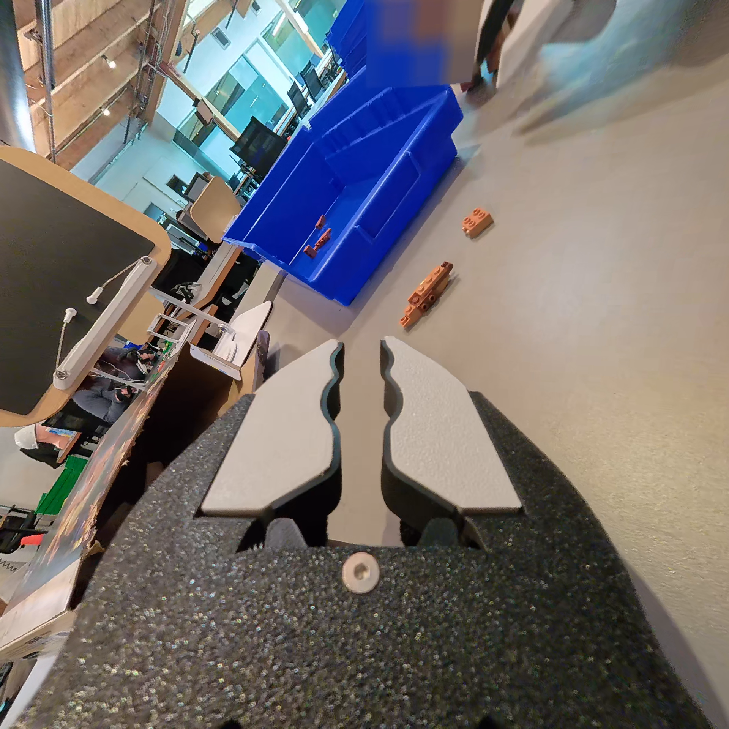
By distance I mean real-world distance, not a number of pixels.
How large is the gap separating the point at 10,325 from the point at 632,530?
60.2 cm

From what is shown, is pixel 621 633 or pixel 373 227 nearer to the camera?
pixel 621 633

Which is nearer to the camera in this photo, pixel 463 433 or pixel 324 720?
pixel 324 720

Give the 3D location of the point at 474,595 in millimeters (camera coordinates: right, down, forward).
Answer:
(17, 36, 47)

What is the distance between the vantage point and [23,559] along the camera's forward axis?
4172 mm

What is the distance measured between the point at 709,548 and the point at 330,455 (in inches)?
4.36

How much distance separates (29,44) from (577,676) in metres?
6.384

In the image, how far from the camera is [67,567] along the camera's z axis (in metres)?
0.231

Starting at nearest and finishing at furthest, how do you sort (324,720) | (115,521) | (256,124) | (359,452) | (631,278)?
(324,720) → (631,278) → (359,452) → (115,521) → (256,124)

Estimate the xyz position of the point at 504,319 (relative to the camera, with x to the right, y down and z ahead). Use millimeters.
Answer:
(79, -25, 171)

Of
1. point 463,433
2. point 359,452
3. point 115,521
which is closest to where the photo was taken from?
point 463,433

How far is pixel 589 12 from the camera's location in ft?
0.644

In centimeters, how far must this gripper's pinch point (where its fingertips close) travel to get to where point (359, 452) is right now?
8.6

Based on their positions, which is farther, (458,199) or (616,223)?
(458,199)

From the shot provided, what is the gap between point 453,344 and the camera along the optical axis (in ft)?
0.617

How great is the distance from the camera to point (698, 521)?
90 mm

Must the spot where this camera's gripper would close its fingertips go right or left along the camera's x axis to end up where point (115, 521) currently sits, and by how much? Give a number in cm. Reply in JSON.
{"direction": "left", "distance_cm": 30.5}

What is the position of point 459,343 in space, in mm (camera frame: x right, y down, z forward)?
(58, -13, 185)

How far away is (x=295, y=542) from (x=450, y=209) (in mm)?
280

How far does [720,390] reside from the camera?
3.94 inches

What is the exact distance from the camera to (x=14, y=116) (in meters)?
3.000

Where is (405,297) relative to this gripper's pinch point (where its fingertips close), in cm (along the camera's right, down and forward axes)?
(3.4, -4.5, 10.3)

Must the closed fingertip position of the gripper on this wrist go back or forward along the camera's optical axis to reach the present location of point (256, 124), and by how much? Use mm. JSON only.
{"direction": "forward", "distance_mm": 2690}

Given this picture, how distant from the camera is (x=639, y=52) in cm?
20.0

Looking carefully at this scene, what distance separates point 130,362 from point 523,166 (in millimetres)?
2231

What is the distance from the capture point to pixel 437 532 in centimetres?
5.8

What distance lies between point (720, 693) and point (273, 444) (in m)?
0.126
